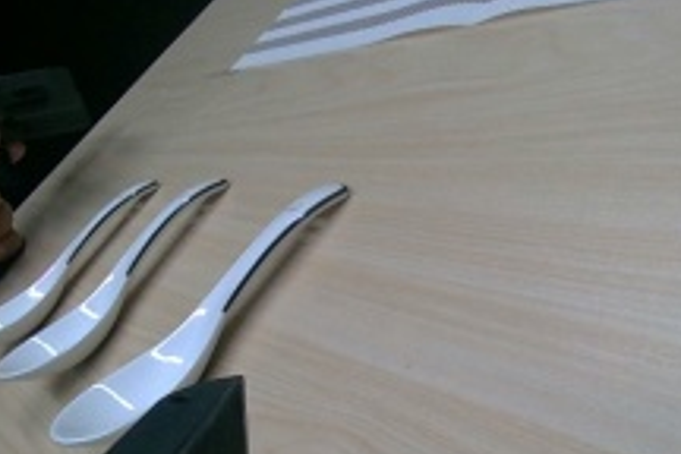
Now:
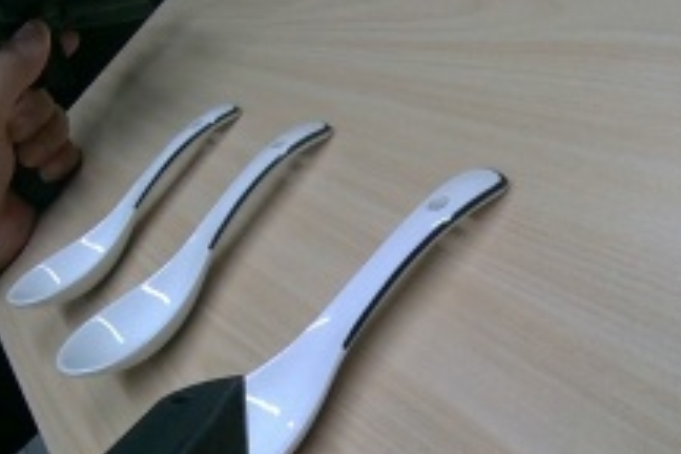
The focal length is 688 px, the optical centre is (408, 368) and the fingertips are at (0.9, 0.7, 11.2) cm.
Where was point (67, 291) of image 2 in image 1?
[6, 332]
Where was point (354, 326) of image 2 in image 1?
[229, 300]
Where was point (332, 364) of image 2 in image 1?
[213, 330]
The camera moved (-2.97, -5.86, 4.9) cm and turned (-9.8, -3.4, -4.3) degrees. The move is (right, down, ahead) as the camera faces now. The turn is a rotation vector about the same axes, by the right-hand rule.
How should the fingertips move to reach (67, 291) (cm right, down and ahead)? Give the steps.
Same point in image 1: (6, 332)
Lens distortion: small
With the camera's turn undone = (6, 332) rotated by (9.8, 3.4, 4.3) degrees = (57, 186)
Disparity in y = 186 - 291 = -105 px
Pixels from centre = 186 - 368 = -182 px
Depth = (focal length * move down - pixels from centre * move ahead) / disparity = (688 * (-5.86) - (-182) * 4.9) / (-105) = (-4031.68 - (-891.8)) / (-105) = -3139.88 / (-105) = 29.9 cm
Right of the camera = (x - centre x) * depth / focal length = (67 - 408) * 29.9 / 688 = -14.8 cm
Down from the camera = (y - centre y) * depth / focal length = (291 - 368) * 29.9 / 688 = -3.3 cm
From the fingertips = (right, down, depth) - fingertips = (-14.8, -3.3, 29.9) - (0.9, 0.7, 11.2) = (-15.7, -4.0, 18.7) cm
Between the fingers? no
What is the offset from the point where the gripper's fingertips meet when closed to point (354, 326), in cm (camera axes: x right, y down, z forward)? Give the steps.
Same point in image 1: (229, 300)
Lens distortion: small
With the camera's turn undone = (229, 300) rotated by (9.8, 3.4, 4.3) degrees = (277, 168)
Disparity in y = 168 - 326 = -158 px
Pixels from centre = 168 - 368 = -200 px
Depth = (focal length * move down - pixels from centre * move ahead) / disparity = (688 * (-5.86) - (-200) * 4.9) / (-158) = (-4031.68 - (-980)) / (-158) = -3051.68 / (-158) = 19.3 cm
Right of the camera = (x - centre x) * depth / focal length = (354 - 408) * 19.3 / 688 = -1.5 cm
Down from the camera = (y - centre y) * depth / focal length = (326 - 368) * 19.3 / 688 = -1.2 cm
From the fingertips = (right, down, depth) - fingertips = (-1.5, -1.2, 19.3) - (0.9, 0.7, 11.2) = (-2.4, -1.9, 8.1) cm
Between the fingers? no
